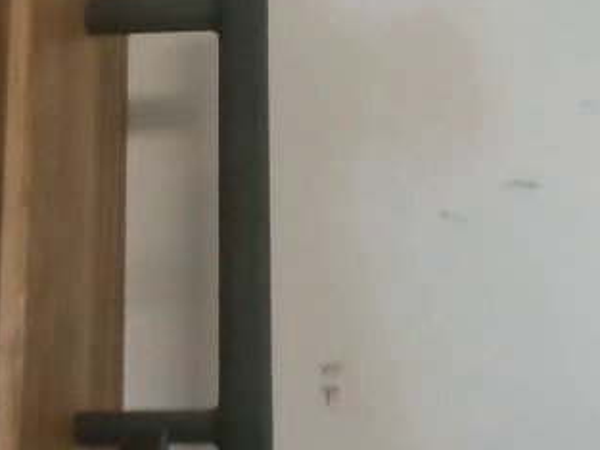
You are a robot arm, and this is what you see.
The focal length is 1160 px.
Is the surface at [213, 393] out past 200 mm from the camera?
yep
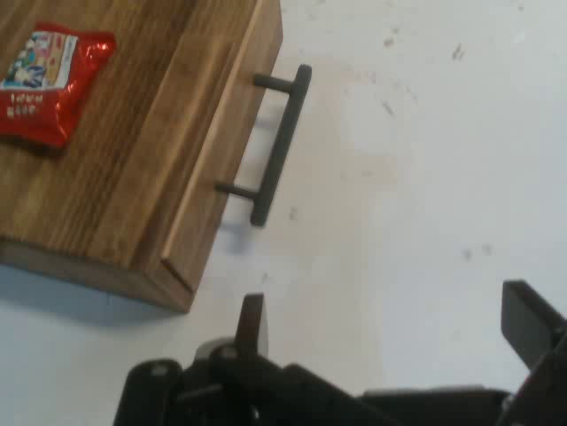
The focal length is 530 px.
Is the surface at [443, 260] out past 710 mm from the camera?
nope
